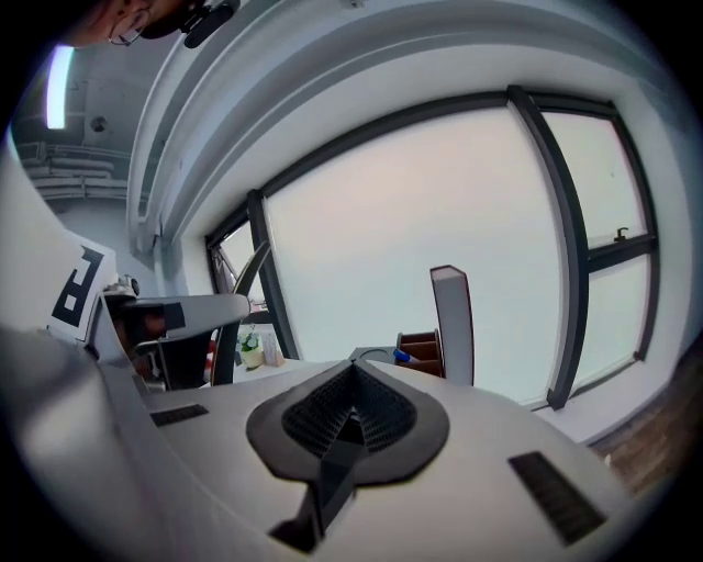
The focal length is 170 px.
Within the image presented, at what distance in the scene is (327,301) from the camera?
3.117ft

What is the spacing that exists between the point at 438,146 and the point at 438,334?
0.81 metres

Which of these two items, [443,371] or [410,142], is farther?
[410,142]

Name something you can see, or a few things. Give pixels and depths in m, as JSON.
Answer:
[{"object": "box", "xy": [426, 349], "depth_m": 0.343}]

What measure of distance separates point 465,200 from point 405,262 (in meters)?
0.39

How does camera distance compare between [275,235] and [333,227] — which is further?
[275,235]

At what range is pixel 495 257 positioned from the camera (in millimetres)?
587

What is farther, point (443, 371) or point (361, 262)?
point (361, 262)

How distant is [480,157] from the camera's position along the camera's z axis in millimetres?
534

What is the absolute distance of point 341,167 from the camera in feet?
2.63

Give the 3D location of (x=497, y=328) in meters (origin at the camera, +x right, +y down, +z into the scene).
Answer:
(0.666, 0.225, 0.617)

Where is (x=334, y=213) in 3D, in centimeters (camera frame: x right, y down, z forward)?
(-10.5, -36.2, 85.5)

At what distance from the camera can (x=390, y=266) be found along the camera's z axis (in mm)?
780

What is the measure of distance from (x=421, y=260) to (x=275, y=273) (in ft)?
2.95

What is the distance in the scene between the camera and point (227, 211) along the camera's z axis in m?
1.10

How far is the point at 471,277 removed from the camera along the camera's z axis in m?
0.64

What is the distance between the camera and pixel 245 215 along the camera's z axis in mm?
1070

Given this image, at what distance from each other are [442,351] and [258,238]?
1.15 meters
